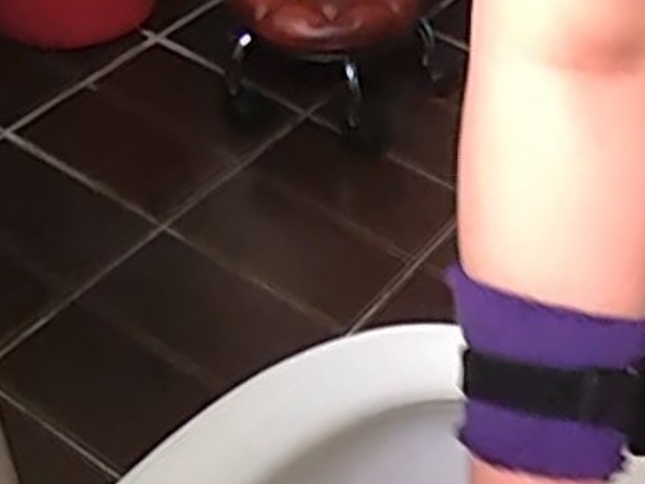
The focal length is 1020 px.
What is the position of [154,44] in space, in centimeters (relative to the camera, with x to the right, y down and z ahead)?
(-25.3, -30.1, 157.2)

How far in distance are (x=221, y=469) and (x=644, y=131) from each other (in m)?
0.373

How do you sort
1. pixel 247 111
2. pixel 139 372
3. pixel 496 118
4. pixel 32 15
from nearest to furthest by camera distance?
pixel 496 118
pixel 139 372
pixel 247 111
pixel 32 15

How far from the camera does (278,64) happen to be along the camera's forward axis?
1.448 metres

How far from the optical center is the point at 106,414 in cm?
119.8

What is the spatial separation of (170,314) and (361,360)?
2.076 ft

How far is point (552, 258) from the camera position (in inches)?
14.60

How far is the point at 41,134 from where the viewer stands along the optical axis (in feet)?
4.813

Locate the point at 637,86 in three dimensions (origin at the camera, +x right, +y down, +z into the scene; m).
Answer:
(0.110, -0.055, 0.348)

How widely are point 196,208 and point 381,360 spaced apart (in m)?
0.715

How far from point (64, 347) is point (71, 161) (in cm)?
34.2

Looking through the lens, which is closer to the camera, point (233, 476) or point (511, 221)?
point (511, 221)

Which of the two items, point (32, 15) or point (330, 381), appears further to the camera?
point (32, 15)

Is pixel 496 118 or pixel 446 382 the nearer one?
pixel 496 118

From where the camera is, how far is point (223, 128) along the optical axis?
4.983 feet

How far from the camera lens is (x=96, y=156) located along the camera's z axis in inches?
57.88

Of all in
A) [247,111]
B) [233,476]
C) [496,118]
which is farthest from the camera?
[247,111]

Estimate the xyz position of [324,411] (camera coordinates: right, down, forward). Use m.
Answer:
(0.002, 0.109, 0.658)

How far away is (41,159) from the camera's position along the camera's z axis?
4.745 ft

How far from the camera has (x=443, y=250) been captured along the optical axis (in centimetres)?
130.7

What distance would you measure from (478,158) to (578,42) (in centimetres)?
6.2

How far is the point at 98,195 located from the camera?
144.3 cm

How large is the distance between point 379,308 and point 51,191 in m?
0.496
